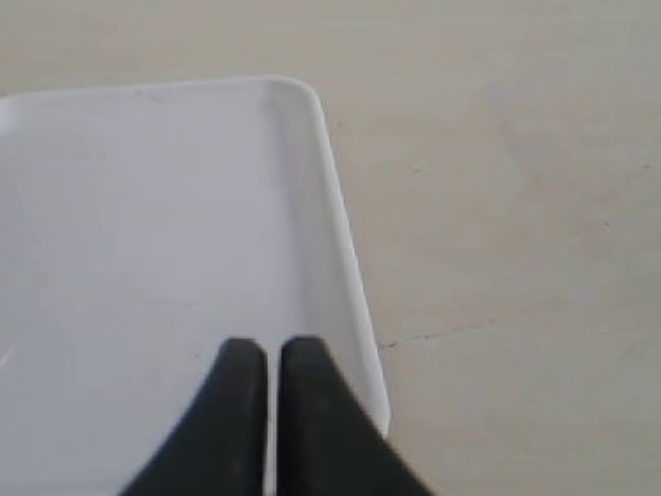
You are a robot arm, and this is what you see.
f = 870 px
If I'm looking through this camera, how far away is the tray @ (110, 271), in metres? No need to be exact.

0.38

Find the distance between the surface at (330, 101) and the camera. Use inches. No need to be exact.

19

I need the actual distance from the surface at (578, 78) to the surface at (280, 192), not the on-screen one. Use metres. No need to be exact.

0.20

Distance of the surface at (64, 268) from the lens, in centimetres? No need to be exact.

38

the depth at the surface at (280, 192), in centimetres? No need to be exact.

42

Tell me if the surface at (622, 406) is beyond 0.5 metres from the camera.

No.

